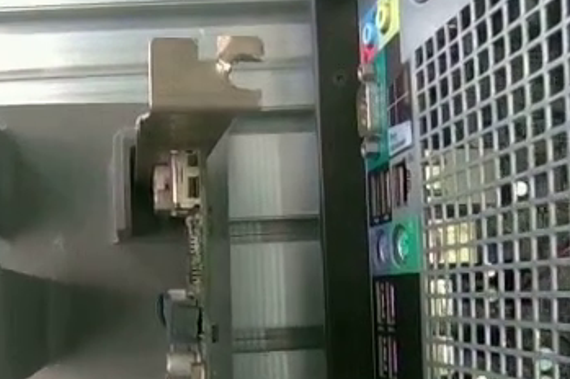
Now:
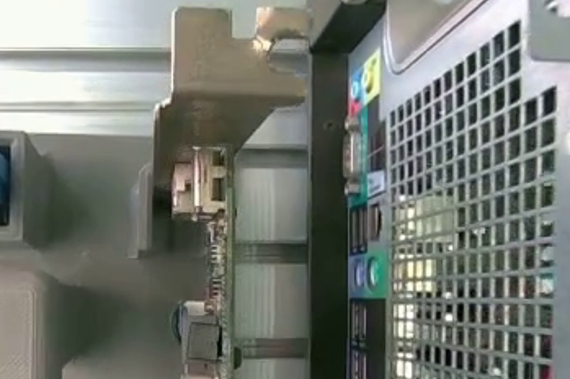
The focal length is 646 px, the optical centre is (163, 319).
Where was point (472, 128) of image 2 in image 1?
[534, 45]
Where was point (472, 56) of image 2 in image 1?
out of view
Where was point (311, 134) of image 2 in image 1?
[318, 91]
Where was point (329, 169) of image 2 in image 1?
[341, 128]
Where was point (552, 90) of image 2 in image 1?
out of view
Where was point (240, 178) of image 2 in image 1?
[237, 145]
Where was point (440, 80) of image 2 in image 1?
out of view
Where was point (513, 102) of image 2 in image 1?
out of view
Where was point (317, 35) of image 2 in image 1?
out of view
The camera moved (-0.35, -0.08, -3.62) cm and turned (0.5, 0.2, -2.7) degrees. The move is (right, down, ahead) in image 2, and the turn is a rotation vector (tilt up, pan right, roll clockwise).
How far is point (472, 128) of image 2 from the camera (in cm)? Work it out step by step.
Match in image 1: (534, 45)
Lens distortion: small
Without the rotation = (534, 45) rotated by (-0.5, -0.2, 2.7) degrees = (542, 70)
Parallax in x = 542 - 472 = 70 px
Pixels from centre = 542 - 163 = 379 px
Depth = (focal length · move right - pixels from centre · move ahead) / parallax = (646 · (-0.35) - 379 · (-3.62)) / 70 = (-226.1 - (-1371.98)) / 70 = 1145.88 / 70 = 16.4 cm
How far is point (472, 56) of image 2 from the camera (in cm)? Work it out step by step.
Match in image 1: out of view, so can't triangulate
Depth by eye ≈ 16.2 cm
